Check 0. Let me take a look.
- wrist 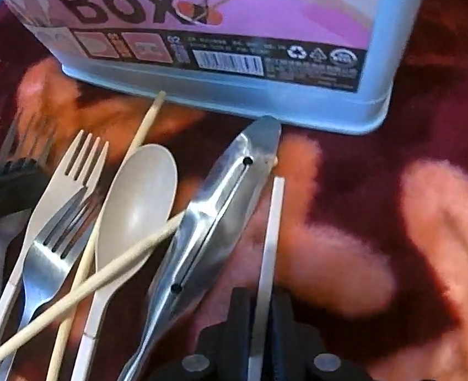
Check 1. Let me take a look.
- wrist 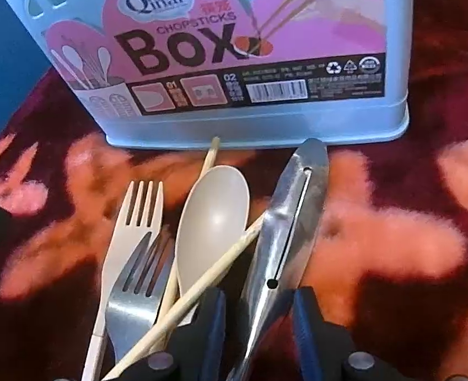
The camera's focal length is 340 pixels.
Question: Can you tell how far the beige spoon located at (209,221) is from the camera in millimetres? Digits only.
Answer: 143

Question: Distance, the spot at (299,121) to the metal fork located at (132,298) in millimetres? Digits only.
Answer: 111

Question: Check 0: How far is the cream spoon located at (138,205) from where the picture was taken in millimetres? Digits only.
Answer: 130

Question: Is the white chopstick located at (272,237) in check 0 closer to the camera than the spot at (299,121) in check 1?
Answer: Yep

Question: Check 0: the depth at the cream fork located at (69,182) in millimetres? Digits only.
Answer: 149

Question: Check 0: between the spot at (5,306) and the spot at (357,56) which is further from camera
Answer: spot at (5,306)

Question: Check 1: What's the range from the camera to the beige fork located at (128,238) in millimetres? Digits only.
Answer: 159

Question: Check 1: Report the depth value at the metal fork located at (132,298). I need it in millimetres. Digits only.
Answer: 133

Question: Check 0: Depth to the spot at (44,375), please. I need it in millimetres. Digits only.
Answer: 119

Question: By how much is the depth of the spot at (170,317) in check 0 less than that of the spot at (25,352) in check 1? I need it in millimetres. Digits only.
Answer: 22

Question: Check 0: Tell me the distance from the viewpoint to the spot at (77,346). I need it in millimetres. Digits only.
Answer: 121

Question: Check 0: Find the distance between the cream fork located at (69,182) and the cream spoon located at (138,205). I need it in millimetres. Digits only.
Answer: 46

